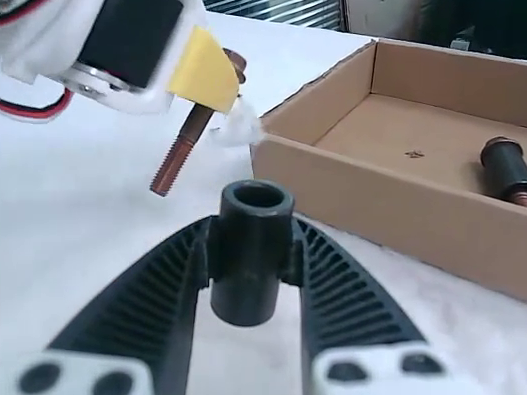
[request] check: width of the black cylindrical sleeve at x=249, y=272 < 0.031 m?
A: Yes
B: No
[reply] A
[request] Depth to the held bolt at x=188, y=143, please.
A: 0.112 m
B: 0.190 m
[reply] B
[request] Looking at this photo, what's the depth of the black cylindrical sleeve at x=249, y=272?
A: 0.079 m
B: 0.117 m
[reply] B
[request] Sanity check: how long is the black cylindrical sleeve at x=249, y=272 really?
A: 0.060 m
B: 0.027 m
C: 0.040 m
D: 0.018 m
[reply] C
